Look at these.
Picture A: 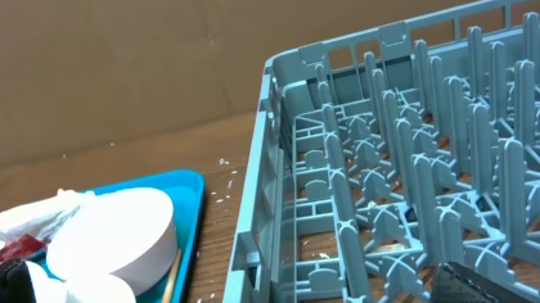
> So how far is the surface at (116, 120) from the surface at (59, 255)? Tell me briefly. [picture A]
Roughly 0.341 m.
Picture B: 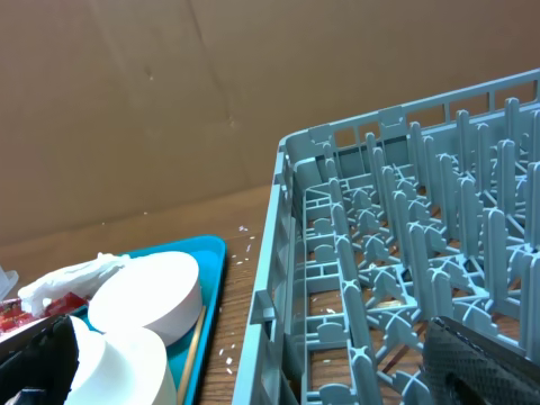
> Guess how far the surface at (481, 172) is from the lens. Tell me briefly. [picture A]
Maybe 0.344 m.
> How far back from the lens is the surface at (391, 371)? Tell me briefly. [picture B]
0.275 m or so.
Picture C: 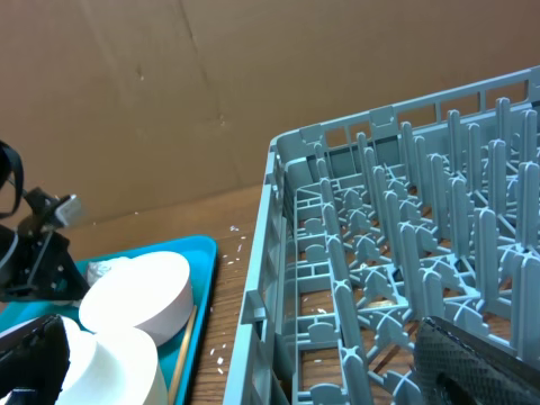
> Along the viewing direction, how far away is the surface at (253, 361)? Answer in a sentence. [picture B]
The camera is 0.188 m from the surface at (253, 361).
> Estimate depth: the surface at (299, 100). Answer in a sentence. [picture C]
It's about 0.567 m away.
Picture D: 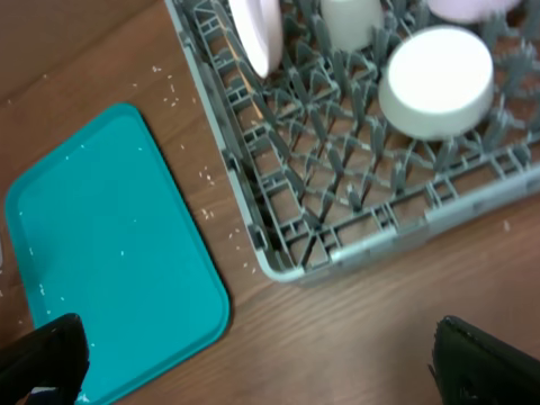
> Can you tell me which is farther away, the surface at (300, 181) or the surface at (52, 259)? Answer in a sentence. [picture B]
The surface at (52, 259) is the more distant one.
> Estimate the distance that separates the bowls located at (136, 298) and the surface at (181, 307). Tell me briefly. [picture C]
Straight line: 0.047 m.
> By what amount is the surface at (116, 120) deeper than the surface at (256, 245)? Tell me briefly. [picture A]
by 0.421 m
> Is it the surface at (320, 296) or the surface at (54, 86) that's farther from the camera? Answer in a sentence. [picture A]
The farther one is the surface at (54, 86).
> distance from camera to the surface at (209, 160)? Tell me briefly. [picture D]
Looks like 0.535 m.
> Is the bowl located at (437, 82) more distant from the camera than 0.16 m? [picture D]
Yes
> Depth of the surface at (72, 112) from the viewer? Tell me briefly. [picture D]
Approximately 0.637 m.
